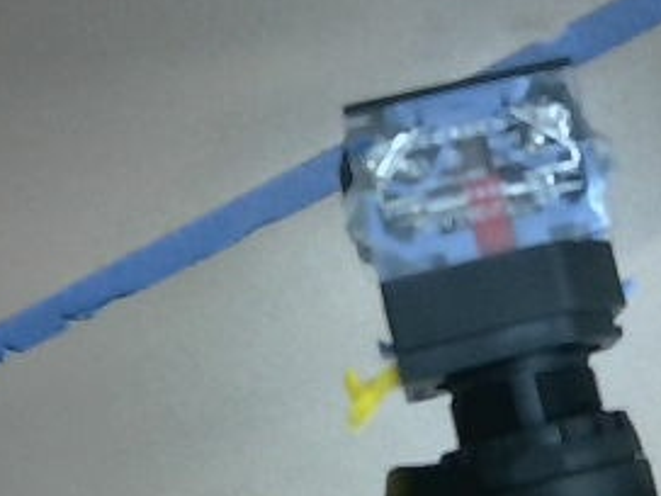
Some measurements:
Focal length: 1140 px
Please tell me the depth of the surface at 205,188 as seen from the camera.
21.6 centimeters.
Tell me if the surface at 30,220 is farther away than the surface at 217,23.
Yep.
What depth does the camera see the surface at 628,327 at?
26.6 centimeters.
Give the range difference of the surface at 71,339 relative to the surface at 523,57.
4.8 centimeters.
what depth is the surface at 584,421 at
14.3 centimeters.
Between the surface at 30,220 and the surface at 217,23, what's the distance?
5.7 centimeters.
